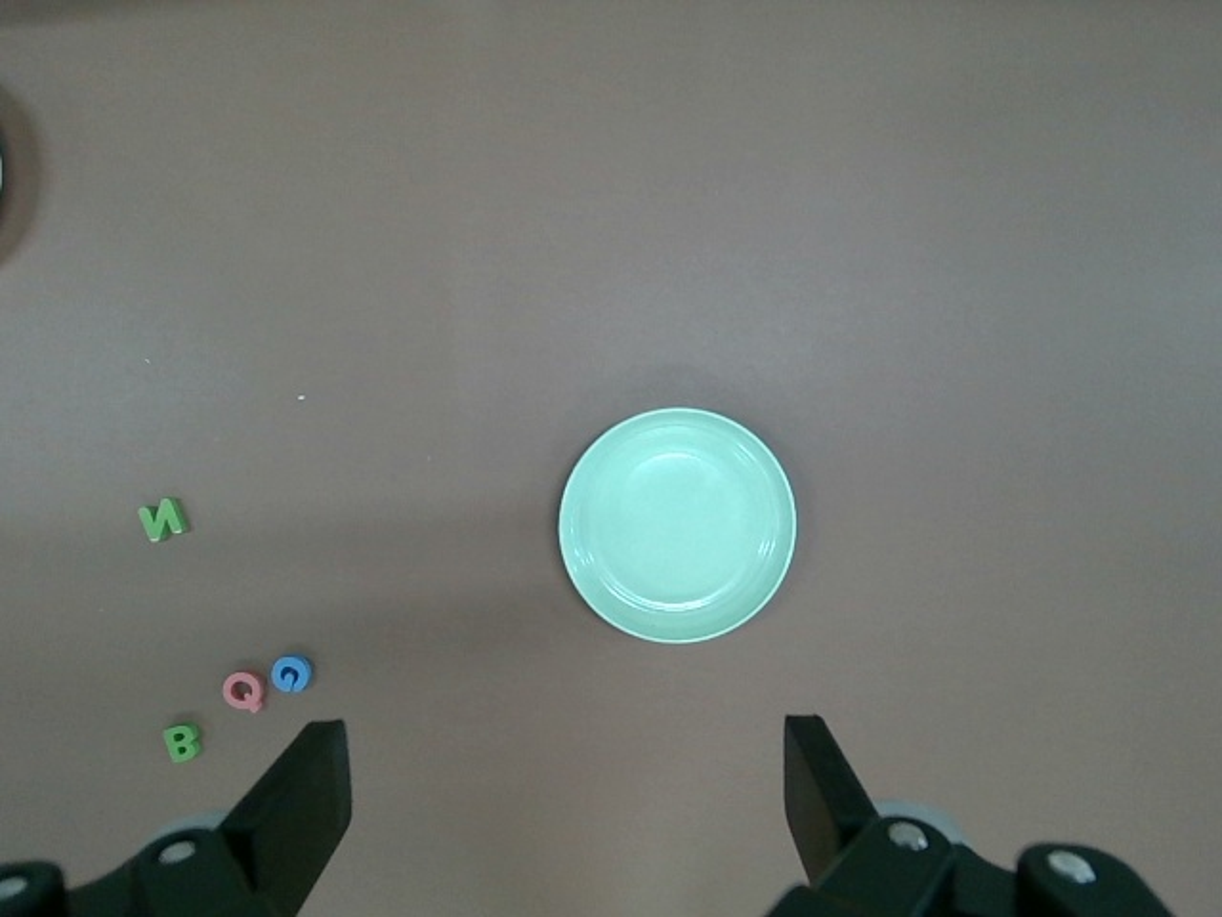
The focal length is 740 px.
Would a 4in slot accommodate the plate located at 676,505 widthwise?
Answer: No
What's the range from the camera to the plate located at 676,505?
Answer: 634mm
